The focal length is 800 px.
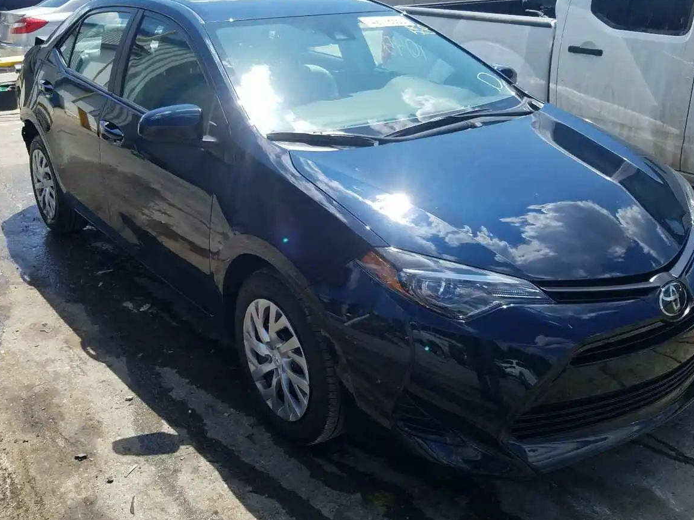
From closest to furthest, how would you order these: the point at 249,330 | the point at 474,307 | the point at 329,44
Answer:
the point at 474,307, the point at 249,330, the point at 329,44

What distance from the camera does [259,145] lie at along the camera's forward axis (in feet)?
10.9

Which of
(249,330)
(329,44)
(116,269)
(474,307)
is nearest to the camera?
(474,307)

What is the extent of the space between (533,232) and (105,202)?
2.71 m

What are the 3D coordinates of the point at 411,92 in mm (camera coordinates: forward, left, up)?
(3922, -319, 828)

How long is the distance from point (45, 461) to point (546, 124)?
2704 millimetres

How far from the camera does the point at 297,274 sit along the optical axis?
296cm

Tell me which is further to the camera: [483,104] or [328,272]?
[483,104]

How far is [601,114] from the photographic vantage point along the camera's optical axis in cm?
550

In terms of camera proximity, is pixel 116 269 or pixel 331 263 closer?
pixel 331 263

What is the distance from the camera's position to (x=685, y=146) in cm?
502

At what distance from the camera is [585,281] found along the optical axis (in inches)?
107

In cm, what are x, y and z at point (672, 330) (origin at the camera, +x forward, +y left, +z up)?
(280, -114, -25)

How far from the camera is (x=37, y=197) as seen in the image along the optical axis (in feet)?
19.5

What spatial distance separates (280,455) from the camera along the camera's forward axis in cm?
329

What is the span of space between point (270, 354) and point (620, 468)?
145 cm

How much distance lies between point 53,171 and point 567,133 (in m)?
3.49

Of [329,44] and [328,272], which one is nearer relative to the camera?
[328,272]

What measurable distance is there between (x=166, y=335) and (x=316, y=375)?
162 centimetres

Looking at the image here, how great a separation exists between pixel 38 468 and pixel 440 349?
1788 mm

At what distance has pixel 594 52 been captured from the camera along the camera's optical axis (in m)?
5.45

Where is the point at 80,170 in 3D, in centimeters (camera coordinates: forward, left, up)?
(488, 163, 55)

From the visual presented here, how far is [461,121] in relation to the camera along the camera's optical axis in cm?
372
